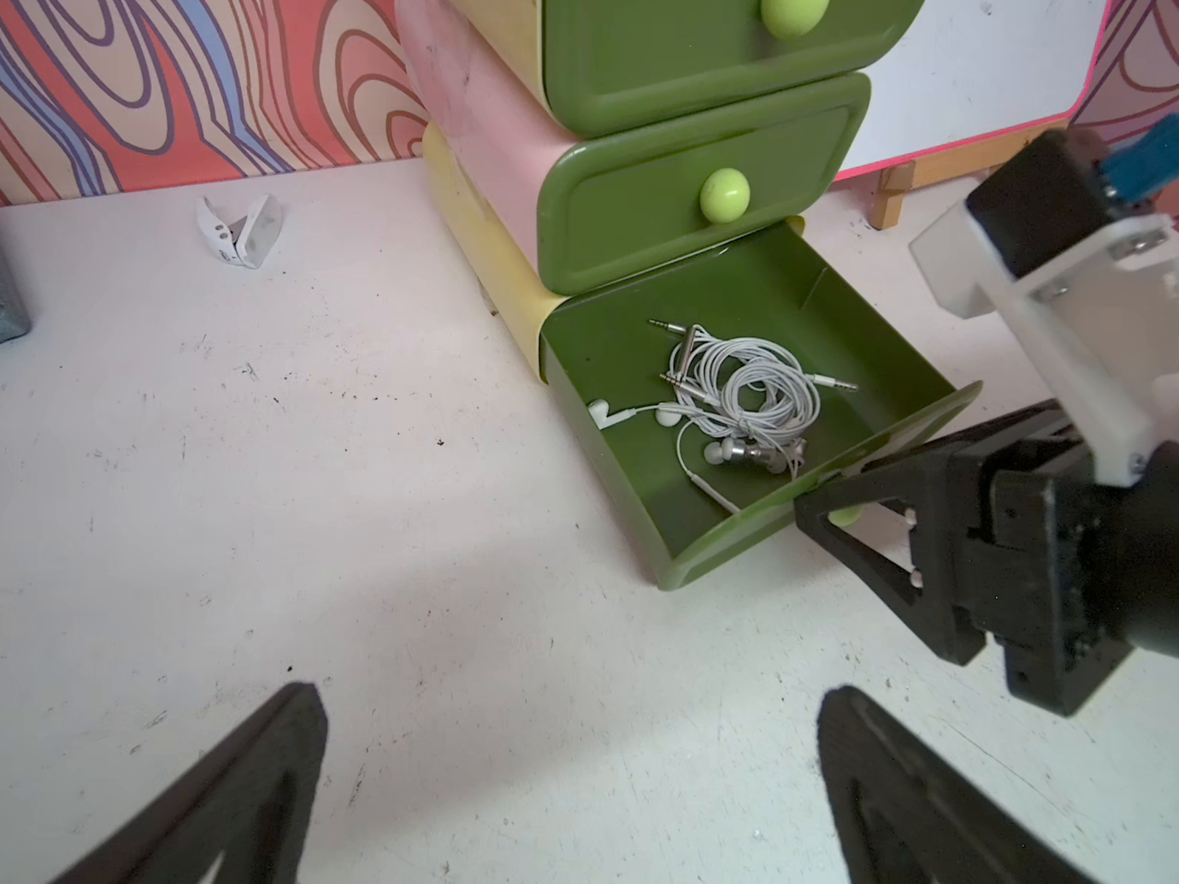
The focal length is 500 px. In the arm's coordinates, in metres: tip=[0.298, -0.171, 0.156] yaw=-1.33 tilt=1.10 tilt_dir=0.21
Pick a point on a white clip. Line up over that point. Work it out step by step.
White clip: pixel (243, 241)
Going straight down, the gripper lands at: (560, 771)
Error right in the picture ~ -0.230 m
Error up in the picture ~ 0.289 m
Picture right, in the arm's axes = (cos(yaw), sin(yaw)) = (cos(-1.33), sin(-1.33)) = (0.238, -0.971)
Picture up, in the arm's axes = (-sin(yaw), cos(yaw)) = (0.971, 0.238)
Move = error right * picture right + error up * picture up = -0.230 * (0.238, -0.971) + 0.289 * (0.971, 0.238) = (0.226, 0.292) m
Goal = tip + move = (0.298, -0.171) + (0.226, 0.292) = (0.524, 0.121) m
Distance to move = sqrt(0.226**2 + 0.292**2) = 0.369 m
Lined up before the move (within 0.02 m)? 0.369 >= 0.02, so no
